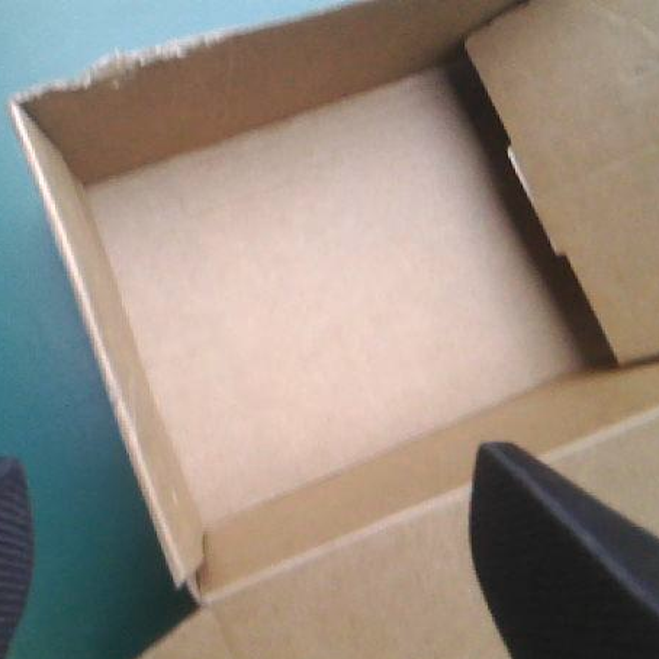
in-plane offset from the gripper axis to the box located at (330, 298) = right: 4.3 cm; down: 4.6 cm
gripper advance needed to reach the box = 22.9 cm
